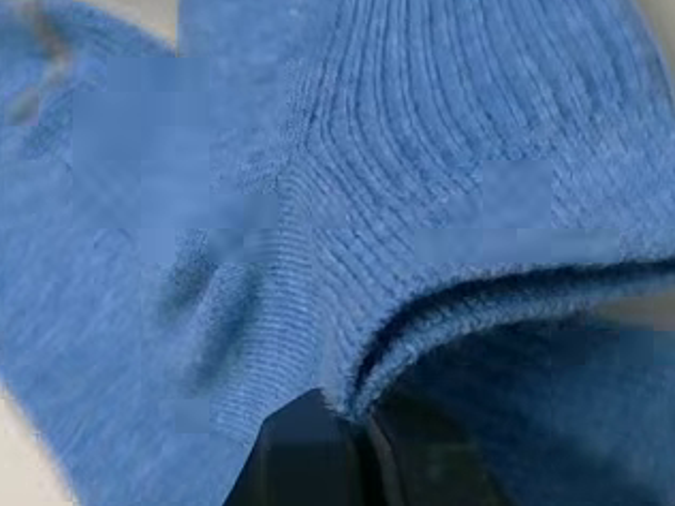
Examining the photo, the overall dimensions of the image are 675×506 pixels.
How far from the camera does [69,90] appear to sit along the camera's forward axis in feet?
0.607

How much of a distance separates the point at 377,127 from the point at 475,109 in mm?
14

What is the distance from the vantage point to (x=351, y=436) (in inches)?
3.11

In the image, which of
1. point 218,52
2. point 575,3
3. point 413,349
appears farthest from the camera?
point 218,52

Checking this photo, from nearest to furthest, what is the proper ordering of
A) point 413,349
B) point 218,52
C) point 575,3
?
point 413,349 → point 575,3 → point 218,52

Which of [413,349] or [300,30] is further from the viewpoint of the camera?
[300,30]

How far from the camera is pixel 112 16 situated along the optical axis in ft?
0.621

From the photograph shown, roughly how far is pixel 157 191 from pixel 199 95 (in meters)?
0.019

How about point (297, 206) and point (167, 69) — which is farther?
point (167, 69)

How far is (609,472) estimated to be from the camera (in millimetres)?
100

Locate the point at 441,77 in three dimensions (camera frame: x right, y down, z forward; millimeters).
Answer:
(14, -23, 117)

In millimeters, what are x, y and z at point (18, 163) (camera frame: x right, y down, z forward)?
(-73, -20, 188)

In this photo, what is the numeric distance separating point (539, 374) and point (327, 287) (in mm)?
28

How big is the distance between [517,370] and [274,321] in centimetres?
3.8

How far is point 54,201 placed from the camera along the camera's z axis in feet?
0.573

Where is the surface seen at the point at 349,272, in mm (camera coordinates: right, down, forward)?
(1, 3, 101)

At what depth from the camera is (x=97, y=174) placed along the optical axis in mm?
170

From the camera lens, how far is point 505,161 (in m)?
0.108

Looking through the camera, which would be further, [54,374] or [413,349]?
[54,374]

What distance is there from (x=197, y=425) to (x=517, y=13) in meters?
0.077

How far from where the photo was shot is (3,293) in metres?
0.175

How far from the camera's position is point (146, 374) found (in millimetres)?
142

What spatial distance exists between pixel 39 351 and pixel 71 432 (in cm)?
2.2
